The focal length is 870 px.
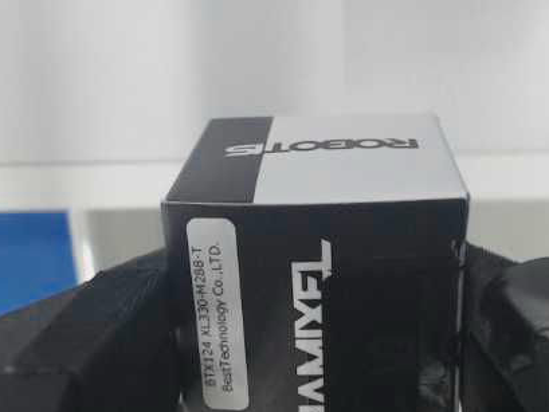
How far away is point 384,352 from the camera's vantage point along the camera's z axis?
136mm

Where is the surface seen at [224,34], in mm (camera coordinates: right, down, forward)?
(-15, -51, 262)

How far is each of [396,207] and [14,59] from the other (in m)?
0.18

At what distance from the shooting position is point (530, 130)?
26.7 centimetres

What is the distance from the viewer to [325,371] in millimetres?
138

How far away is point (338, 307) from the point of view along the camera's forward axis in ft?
0.44

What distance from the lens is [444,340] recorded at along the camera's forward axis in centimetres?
13.5

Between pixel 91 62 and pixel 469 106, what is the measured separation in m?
0.12

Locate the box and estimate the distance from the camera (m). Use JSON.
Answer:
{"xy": [321, 317], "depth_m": 0.135}

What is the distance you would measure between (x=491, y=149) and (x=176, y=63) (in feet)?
0.33

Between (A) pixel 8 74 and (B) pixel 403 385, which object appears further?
(A) pixel 8 74

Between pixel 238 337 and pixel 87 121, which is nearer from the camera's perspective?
pixel 238 337

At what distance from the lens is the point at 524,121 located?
0.873 ft

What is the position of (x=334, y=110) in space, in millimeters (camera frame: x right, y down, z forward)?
(18, -29, 268)

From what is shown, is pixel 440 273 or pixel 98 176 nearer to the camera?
pixel 440 273

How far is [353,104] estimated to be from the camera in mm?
267

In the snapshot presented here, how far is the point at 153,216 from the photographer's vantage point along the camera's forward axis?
0.36 metres
